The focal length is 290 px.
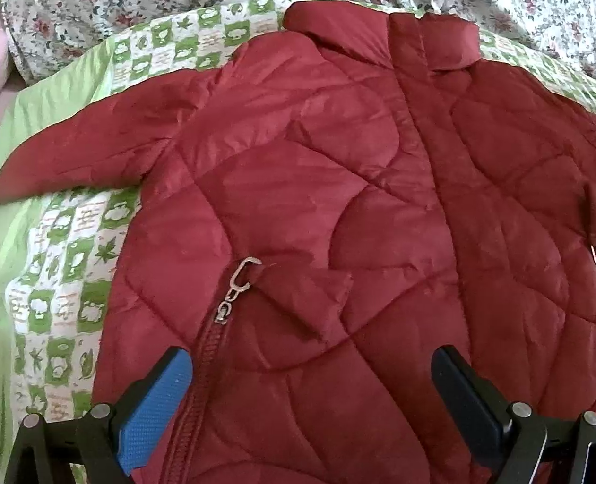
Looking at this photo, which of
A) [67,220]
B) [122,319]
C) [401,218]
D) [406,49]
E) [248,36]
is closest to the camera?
[122,319]

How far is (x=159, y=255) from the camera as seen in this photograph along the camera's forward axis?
0.577ft

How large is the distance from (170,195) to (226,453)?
0.571 feet

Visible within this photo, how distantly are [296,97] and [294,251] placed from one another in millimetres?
138

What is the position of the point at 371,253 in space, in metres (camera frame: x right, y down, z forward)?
(0.044, 0.007, 0.171)

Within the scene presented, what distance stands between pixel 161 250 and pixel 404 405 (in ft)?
0.579

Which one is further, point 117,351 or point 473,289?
point 473,289

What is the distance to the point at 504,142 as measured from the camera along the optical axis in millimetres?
209

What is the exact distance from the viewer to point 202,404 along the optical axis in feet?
0.457

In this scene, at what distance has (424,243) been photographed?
17.5 cm

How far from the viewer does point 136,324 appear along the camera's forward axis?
0.153m

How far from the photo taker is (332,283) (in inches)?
5.95

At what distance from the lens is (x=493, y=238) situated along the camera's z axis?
17.2 cm

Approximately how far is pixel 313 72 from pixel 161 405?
0.918 ft

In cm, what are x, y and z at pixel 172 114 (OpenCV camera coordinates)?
(-11.0, -11.4, 22.2)

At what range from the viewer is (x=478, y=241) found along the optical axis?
0.572 ft

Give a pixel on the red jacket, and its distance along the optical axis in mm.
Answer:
[372, 249], 173 mm
